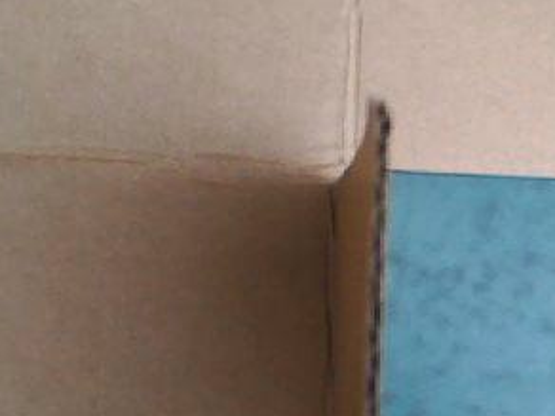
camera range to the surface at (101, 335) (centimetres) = 16
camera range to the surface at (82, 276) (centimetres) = 16
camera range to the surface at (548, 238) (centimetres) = 18
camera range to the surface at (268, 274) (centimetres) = 17
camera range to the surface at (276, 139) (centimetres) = 17
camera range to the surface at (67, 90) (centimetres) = 16
